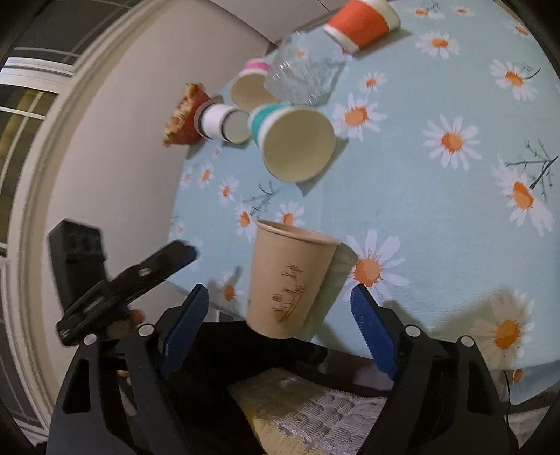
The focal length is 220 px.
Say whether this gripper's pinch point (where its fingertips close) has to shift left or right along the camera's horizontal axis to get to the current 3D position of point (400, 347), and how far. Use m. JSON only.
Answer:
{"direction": "right", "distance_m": 0.048}

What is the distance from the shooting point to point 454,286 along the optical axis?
0.110 m

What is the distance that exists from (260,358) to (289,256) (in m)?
0.418

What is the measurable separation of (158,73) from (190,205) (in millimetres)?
766

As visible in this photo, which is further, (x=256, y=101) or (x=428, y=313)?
(x=256, y=101)

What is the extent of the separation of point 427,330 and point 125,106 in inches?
39.62

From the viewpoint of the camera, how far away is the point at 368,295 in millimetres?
101

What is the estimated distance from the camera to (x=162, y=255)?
5.94 inches

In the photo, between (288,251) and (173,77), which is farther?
(173,77)

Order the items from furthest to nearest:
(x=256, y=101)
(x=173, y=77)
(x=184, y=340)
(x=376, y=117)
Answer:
1. (x=173, y=77)
2. (x=256, y=101)
3. (x=376, y=117)
4. (x=184, y=340)

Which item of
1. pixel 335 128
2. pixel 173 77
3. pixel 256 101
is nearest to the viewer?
pixel 335 128

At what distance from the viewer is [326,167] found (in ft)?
0.685

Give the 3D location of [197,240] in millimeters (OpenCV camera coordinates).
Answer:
(-146, 14, 372)

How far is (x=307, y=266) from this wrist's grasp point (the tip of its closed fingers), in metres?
0.031

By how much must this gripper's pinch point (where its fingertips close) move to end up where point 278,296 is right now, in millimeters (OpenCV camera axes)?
(0, 11, 24)

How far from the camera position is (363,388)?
40.3 cm

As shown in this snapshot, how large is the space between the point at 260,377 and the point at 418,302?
1.431 ft

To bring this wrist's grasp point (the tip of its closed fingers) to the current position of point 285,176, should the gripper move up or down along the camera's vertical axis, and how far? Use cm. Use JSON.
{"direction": "up", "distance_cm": 9.0}

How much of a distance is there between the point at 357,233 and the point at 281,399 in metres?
0.397

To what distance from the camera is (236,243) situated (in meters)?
0.288

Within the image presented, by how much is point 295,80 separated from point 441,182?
185 millimetres

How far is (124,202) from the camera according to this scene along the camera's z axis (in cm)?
61.3

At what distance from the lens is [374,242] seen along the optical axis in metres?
0.163

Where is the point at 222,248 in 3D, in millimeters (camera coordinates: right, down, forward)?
(-82, 23, 310)

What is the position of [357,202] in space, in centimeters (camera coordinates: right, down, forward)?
(7.1, -2.7, 17.9)

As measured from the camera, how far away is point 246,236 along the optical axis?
0.276m

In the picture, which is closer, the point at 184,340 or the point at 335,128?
the point at 184,340
